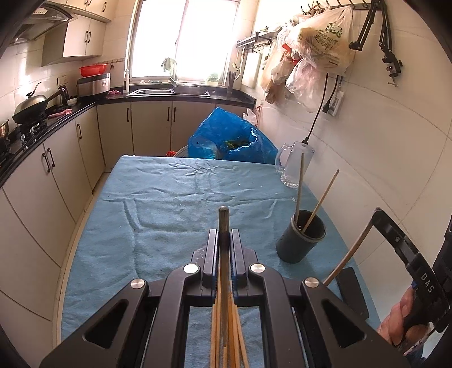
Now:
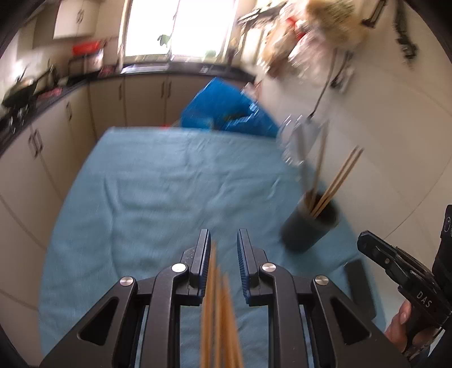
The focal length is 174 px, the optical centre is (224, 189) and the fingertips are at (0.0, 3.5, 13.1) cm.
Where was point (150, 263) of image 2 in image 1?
[169, 272]
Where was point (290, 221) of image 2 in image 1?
[285, 235]
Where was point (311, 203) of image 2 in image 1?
[303, 219]
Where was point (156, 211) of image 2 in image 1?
[172, 230]
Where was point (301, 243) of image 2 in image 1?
[294, 253]
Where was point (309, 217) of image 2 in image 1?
[301, 231]
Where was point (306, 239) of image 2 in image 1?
[299, 250]
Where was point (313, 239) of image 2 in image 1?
[305, 250]
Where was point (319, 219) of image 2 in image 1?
[309, 232]
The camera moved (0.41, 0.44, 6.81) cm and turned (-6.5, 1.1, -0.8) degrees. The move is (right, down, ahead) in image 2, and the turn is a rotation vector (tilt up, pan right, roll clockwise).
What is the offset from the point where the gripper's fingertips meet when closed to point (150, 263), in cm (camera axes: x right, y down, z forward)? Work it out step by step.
In image 1: (169, 272)
Lens distortion: too large to triangulate
Depth ≈ 23.9 cm
Right of the camera ≈ -11.6 cm
Down from the camera ≈ 11.6 cm
Offset = (right, down, depth) - fingertips = (-11.6, 11.6, 23.9) - (0.0, 3.5, 13.1) = (-11.6, 8.1, 10.8) cm
Between the fingers? no
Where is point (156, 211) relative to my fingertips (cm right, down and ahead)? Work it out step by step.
In image 1: (172, 230)
Lens distortion: too large to triangulate
Depth ≈ 30.9 cm
Right of the camera ≈ -12.8 cm
Down from the camera ≈ 4.1 cm
Offset = (right, down, depth) - fingertips = (-12.8, 4.1, 30.9) - (0.0, 3.5, 13.1) = (-12.8, 0.6, 17.8) cm
Between the fingers? no
